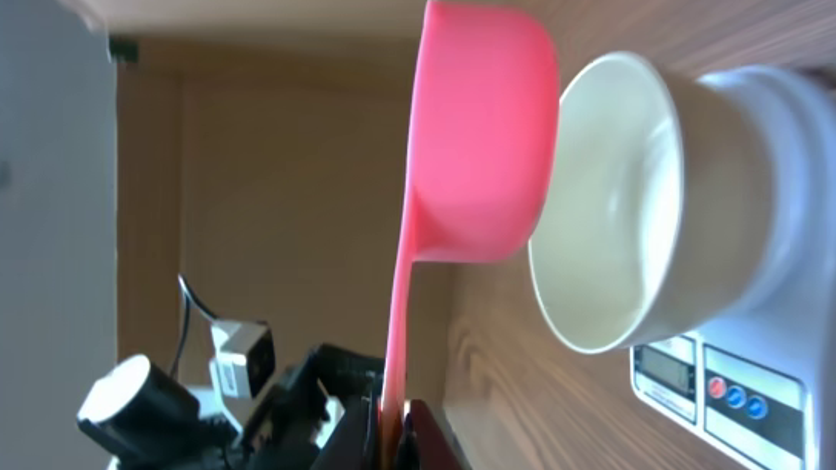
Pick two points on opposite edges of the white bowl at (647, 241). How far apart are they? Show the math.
Physical size ≈ 12.9 cm
Edge pixels: (625, 345), (683, 78)
Apparent size = sqrt((683 - 625)^2 + (345 - 78)^2) = 273 px
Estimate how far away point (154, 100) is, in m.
1.052
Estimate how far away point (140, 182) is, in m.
1.065
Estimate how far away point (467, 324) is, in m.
0.953
